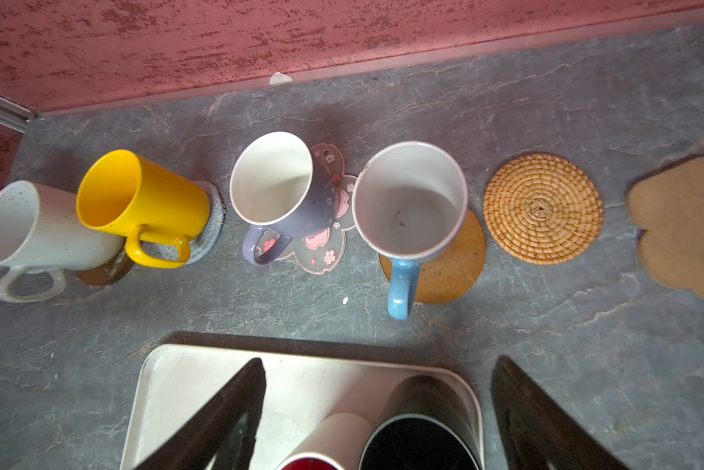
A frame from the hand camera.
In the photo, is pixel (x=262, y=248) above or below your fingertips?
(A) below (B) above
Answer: B
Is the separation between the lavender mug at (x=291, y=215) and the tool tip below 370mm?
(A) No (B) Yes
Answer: B
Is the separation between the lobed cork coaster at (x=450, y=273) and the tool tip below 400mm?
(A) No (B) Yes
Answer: B
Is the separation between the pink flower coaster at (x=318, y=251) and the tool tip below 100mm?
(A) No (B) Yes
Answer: A
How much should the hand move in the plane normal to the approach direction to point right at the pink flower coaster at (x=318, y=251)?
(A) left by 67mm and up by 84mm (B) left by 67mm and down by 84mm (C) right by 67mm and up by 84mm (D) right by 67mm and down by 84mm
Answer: B
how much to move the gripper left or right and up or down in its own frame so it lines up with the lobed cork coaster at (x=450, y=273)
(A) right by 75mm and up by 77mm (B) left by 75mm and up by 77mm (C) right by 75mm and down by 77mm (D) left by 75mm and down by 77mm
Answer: C
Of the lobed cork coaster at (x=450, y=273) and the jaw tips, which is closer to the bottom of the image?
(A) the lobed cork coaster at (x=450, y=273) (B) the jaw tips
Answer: B
